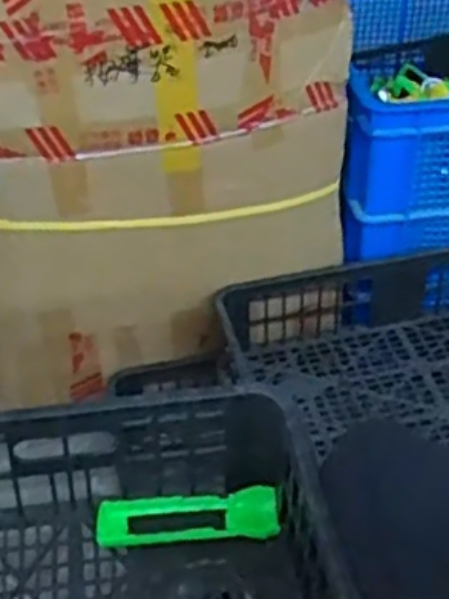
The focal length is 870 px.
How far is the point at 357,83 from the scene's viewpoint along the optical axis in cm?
124.8

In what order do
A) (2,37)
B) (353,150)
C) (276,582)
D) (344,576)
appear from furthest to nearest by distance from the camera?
(353,150)
(2,37)
(276,582)
(344,576)

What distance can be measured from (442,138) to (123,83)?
1.685 ft

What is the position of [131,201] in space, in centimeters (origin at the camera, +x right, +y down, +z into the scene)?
(-12.8, -13.4, 117.8)

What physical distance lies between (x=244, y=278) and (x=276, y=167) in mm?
193

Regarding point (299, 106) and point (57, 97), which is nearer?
point (57, 97)

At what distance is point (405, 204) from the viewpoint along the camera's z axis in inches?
54.20

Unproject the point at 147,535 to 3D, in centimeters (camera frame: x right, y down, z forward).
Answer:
(-7.2, 21.8, 82.7)

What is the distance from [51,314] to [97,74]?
1.374 feet

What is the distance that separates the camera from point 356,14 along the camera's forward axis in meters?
1.781

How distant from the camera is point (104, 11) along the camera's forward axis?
100.1cm

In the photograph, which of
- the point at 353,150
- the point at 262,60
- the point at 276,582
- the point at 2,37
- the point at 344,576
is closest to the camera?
the point at 344,576

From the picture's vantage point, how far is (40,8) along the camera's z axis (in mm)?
988

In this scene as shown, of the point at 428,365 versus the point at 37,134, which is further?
the point at 428,365

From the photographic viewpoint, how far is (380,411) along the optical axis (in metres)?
1.333

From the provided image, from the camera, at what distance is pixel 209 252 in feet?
4.209

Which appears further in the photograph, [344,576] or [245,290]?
[245,290]

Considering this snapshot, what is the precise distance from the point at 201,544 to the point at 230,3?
2.042 ft

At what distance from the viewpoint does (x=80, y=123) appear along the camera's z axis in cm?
109.0

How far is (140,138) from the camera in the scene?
43.87 inches

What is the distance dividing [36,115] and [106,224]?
0.639 feet

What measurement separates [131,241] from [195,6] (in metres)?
0.354

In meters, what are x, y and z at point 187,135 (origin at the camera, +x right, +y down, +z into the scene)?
(-0.048, -0.215, 1.128)
